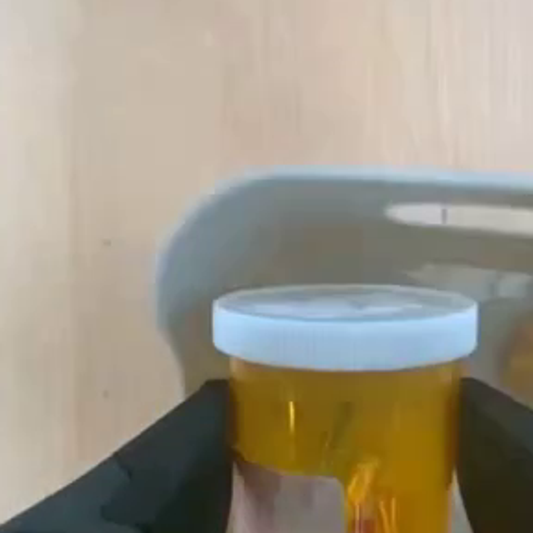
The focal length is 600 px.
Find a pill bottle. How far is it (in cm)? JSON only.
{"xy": [345, 350], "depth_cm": 8.5}
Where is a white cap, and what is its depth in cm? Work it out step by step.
Position in the image: (317, 328)
Endpoints: (213, 328), (476, 328)
Size in the image = 476 - 213 = 263 px
Real size: about 4.0 cm
Depth = focal length * real size / size in the image = 600 * 4.0 / 263 = 9.1 cm
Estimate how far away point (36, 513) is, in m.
0.06
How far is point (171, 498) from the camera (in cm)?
6.9
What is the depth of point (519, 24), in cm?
16.5
